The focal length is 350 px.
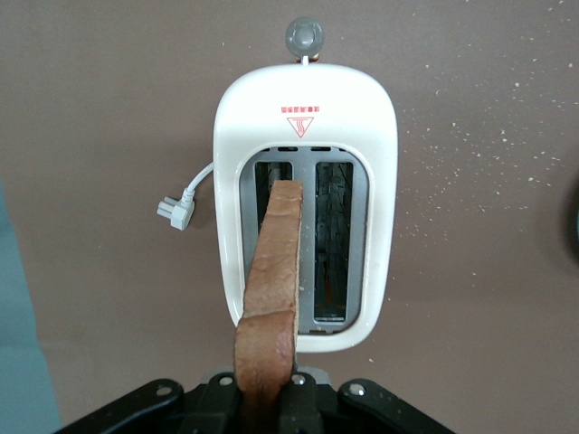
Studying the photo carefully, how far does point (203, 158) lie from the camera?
15.65 inches

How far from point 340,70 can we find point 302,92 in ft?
0.093

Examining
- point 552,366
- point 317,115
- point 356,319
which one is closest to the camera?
point 317,115

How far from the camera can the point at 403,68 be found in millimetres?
356

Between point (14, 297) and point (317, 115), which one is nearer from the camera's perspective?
point (317, 115)

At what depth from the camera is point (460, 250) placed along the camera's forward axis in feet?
1.388

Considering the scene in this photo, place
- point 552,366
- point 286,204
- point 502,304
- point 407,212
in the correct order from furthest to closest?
point 552,366 > point 502,304 > point 407,212 > point 286,204

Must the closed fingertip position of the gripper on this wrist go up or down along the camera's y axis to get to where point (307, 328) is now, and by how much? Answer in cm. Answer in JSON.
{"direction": "down", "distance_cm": 2.5}

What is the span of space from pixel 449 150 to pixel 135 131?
0.349 metres

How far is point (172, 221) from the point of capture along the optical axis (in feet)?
1.317

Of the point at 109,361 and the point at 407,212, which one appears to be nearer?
the point at 407,212

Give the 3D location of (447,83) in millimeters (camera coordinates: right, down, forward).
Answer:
(160, -142, 359)

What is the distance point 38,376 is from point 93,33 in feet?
1.631

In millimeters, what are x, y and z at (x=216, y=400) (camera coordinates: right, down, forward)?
(-23, 55, 106)

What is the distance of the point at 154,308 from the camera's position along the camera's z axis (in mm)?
474

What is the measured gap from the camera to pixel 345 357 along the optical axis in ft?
1.606

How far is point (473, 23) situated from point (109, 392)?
67.5cm

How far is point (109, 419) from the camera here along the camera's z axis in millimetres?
97

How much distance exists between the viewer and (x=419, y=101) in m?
0.367

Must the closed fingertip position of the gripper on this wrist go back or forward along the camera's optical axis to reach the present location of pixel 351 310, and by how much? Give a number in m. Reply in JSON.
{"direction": "forward", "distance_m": 0.111}

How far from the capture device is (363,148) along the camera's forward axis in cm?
22.8

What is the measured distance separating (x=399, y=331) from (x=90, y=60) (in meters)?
0.489

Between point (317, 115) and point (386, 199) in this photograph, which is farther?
point (386, 199)

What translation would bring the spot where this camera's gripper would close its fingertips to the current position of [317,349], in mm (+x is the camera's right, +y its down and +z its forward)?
(30, 43, 122)

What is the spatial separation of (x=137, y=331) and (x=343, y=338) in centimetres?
33.8

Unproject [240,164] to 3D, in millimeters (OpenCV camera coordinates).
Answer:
(-35, -38, 235)

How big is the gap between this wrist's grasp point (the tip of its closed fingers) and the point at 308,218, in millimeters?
110
